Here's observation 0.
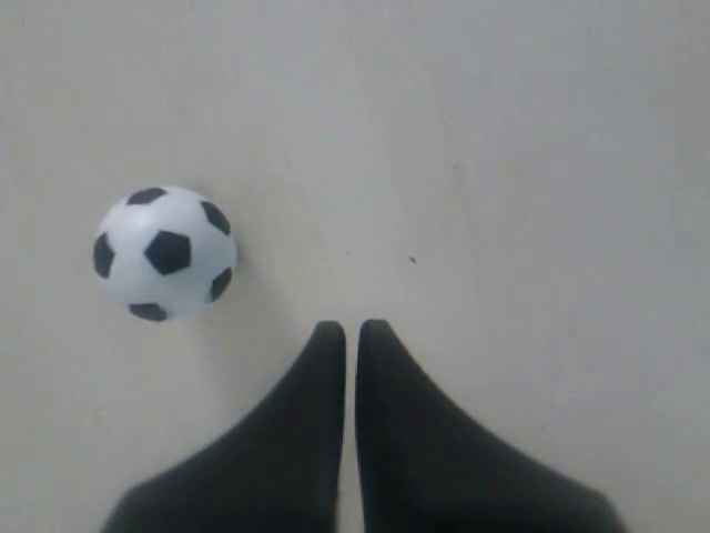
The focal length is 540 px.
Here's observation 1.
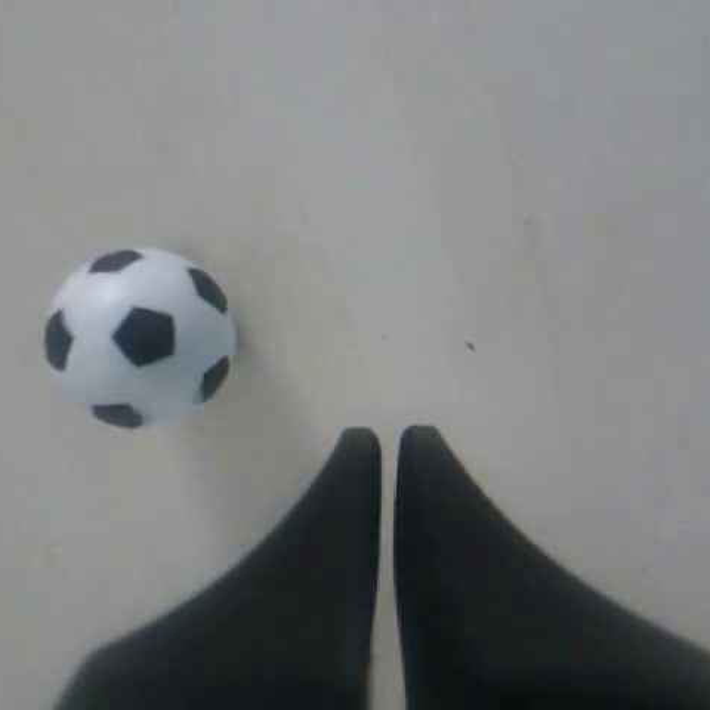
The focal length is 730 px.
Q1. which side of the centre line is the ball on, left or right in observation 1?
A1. left

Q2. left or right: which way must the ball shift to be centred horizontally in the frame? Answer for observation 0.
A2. right

